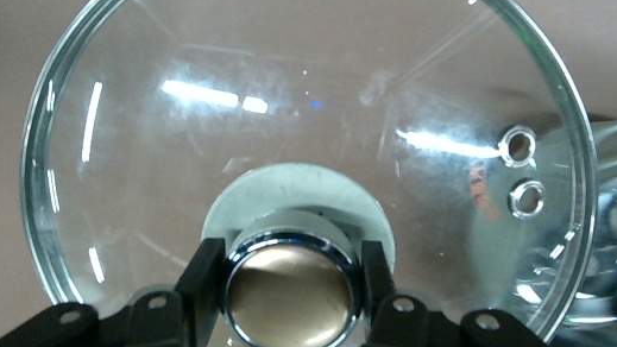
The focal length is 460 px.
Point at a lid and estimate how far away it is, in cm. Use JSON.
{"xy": [183, 103], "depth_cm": 21.3}
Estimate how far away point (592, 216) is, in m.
0.19
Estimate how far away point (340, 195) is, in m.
0.16
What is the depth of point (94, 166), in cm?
20.8
